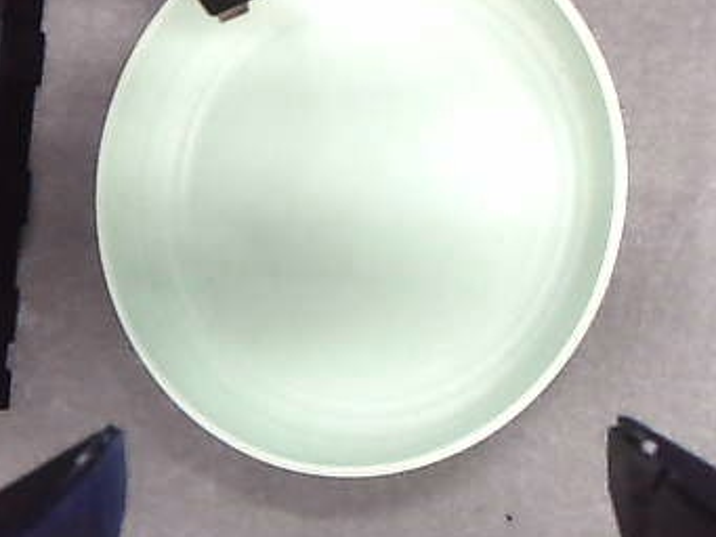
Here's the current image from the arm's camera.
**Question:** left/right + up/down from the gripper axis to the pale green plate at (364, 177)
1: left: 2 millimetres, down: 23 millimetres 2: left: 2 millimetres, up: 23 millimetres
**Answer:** 1

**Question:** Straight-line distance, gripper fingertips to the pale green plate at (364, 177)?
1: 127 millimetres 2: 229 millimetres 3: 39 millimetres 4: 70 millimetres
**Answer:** 2

